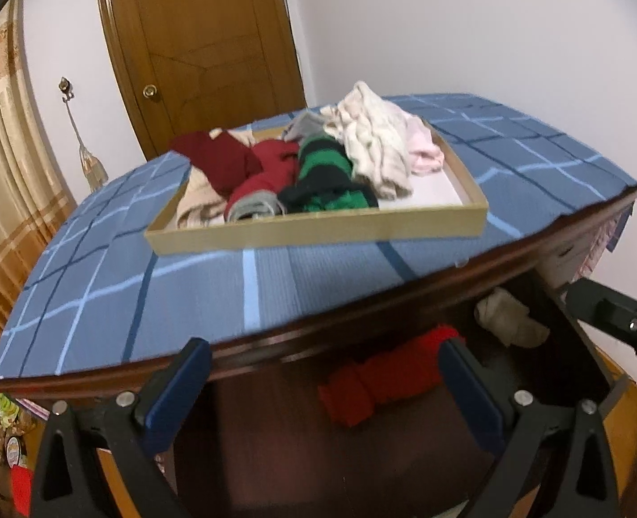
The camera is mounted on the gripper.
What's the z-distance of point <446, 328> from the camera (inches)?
10.4 in
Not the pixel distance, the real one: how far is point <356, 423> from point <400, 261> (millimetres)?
160 mm
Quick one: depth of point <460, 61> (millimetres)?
601 mm
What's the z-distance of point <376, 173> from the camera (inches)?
8.5 in
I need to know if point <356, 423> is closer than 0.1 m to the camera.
no
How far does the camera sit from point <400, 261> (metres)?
0.186 m
